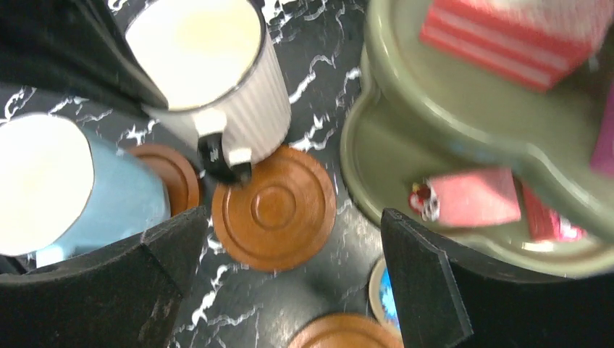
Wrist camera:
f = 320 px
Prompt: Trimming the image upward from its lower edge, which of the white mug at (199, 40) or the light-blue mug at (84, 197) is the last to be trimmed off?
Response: the white mug

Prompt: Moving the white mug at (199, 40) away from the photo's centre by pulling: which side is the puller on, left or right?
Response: left

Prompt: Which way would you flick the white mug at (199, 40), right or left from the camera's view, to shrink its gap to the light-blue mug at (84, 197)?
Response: left

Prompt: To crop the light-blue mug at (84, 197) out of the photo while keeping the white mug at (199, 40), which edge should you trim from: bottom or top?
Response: bottom

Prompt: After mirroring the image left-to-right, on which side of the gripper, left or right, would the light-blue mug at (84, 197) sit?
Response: right

